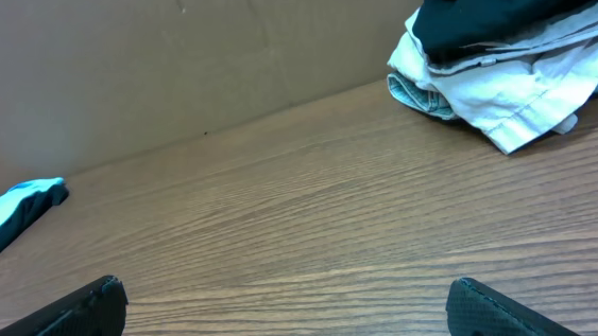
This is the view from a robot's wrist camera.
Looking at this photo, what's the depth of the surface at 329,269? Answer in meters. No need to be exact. 0.30
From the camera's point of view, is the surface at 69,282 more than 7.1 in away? Yep
